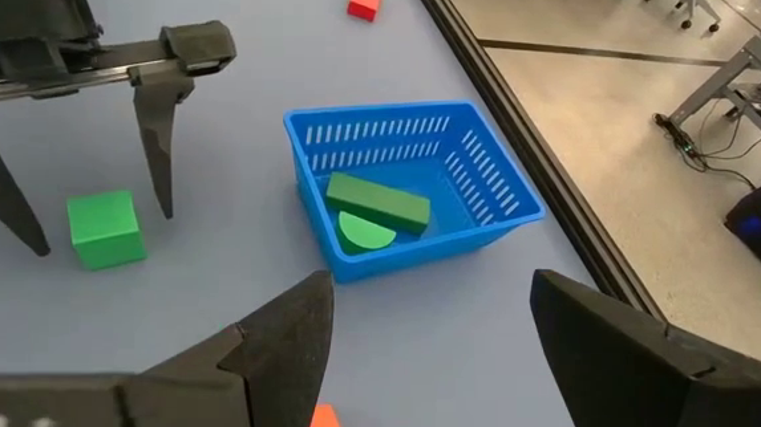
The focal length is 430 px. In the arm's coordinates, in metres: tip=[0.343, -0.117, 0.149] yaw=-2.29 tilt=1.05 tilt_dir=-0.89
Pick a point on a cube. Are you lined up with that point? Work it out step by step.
Cube: at (104, 228)
Spot straight below the gripper: (335, 413)
Gap right in the image ≈ -0.128 m
Gap up in the image ≈ 0.075 m
Image right, in the arm's axes = (cos(yaw), sin(yaw)) = (cos(-2.29), sin(-2.29)) = (-0.659, -0.752)
Image up, in the arm's axes = (-sin(yaw), cos(yaw)) = (0.752, -0.659)
Move = gap right * image right + gap up * image up = -0.128 * (-0.659, -0.752) + 0.075 * (0.752, -0.659) = (0.141, 0.047) m
Target = tip + move = (0.343, -0.117) + (0.141, 0.047) = (0.484, -0.070) m
Length of the move = sqrt(0.141^2 + 0.047^2) = 0.149 m
Lined up (within 0.02 m)? 0.149 >= 0.02, so no
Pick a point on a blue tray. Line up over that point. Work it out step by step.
Blue tray: at (416, 191)
Spot straight below the gripper: (335, 413)
Gap right in the image ≈ 0.052 m
Gap up in the image ≈ 0.167 m
Image right, in the arm's axes = (cos(yaw), sin(yaw)) = (cos(-2.29), sin(-2.29)) = (-0.659, -0.752)
Image up, in the arm's axes = (-sin(yaw), cos(yaw)) = (0.752, -0.659)
Move = gap right * image right + gap up * image up = 0.052 * (-0.659, -0.752) + 0.167 * (0.752, -0.659) = (0.091, -0.149) m
Target = tip + move = (0.343, -0.117) + (0.091, -0.149) = (0.434, -0.266) m
Length of the move = sqrt(0.091^2 + (-0.149)^2) = 0.175 m
Lined up to begin with (within 0.02 m)? 0.175 >= 0.02, so no
